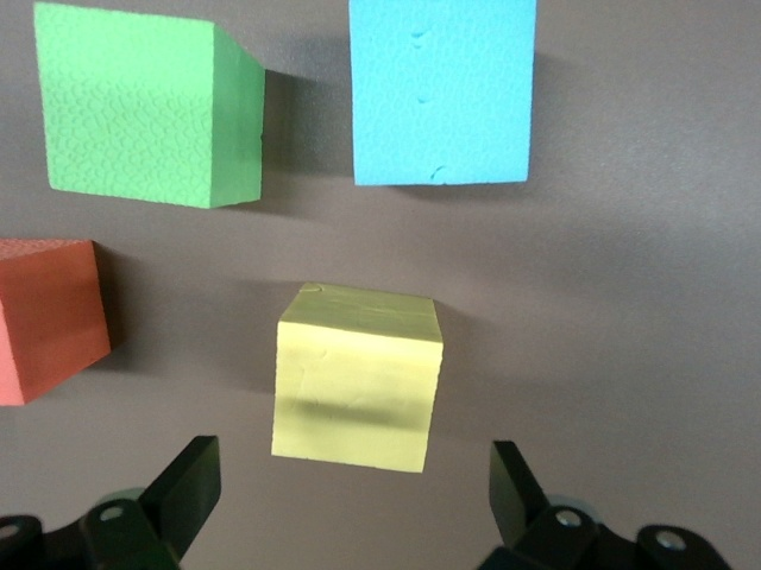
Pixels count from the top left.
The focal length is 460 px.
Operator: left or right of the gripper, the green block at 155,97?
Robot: left
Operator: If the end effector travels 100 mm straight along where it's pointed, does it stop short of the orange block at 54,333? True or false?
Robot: false
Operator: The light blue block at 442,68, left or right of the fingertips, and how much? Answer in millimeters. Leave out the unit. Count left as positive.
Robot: -29
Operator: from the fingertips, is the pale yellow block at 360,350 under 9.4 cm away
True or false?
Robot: true
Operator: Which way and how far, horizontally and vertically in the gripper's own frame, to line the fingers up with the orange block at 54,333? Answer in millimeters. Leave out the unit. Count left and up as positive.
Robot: 139, 39
